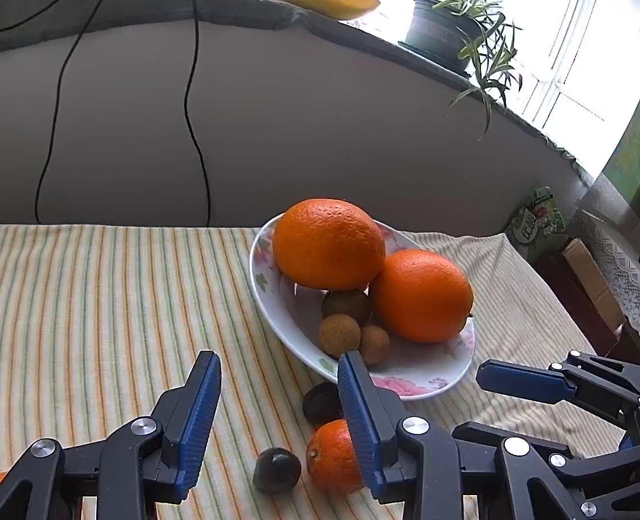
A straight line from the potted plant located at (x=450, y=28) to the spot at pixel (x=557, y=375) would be 54.3 centimeters long.
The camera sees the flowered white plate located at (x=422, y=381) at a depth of 19.9 centimeters.
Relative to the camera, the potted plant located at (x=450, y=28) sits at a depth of 45.2 centimeters.
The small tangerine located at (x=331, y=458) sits 13.9 centimeters from the camera.
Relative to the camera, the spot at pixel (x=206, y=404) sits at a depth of 8.9 centimeters.
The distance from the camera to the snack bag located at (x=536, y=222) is 75.6 centimeters.
